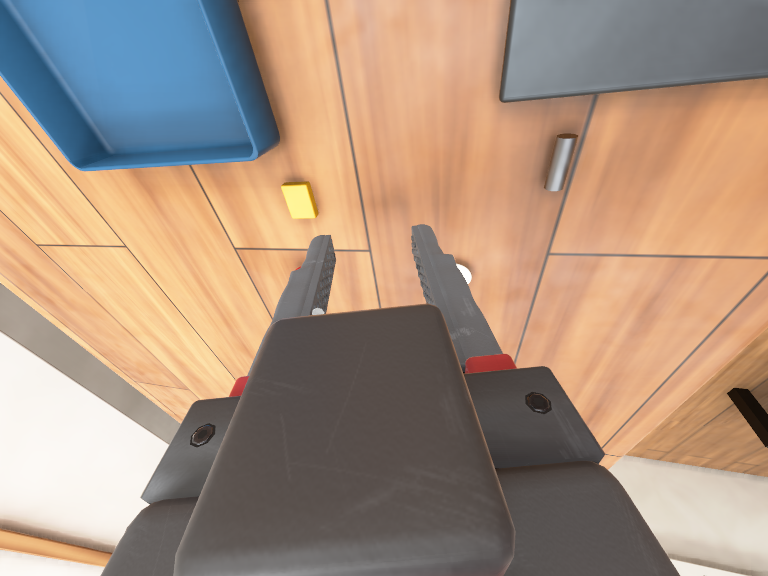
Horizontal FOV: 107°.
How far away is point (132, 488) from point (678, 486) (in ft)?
10.435

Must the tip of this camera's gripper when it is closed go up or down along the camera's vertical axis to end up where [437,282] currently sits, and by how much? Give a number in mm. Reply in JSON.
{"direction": "down", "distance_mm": 24}

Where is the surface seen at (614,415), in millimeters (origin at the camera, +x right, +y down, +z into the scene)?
(271, 150, 337)

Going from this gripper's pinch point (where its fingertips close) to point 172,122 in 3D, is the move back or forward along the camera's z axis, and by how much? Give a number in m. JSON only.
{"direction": "forward", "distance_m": 0.042}

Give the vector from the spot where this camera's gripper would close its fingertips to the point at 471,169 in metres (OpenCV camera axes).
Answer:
(0.065, -0.053, 0.024)

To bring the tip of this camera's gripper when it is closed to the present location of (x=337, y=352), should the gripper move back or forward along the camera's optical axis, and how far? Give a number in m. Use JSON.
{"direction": "back", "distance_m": 0.123}

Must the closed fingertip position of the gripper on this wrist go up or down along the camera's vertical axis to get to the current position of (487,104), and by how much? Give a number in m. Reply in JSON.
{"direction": "up", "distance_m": 0.080}

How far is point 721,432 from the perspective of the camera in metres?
1.812

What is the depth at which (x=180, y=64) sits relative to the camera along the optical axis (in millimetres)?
182

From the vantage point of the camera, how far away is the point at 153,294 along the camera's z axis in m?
0.367

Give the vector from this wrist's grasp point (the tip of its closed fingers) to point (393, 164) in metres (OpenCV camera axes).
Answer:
(0.013, -0.060, 0.033)

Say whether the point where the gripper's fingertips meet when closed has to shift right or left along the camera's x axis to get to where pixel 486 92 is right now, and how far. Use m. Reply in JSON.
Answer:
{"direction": "right", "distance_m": 0.064}

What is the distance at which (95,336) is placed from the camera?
487mm

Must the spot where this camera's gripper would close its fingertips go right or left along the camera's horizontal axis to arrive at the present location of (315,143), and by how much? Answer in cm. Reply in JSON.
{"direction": "left", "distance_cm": 4.1}

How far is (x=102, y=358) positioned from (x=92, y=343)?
0.181 feet

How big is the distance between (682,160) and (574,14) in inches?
4.17

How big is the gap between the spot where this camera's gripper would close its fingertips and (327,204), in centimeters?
8.5

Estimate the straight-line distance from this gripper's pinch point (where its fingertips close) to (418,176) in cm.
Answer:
7.0

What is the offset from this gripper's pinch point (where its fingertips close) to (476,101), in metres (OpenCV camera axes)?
(0.060, -0.082, 0.000)

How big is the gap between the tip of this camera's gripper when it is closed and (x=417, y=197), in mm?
68
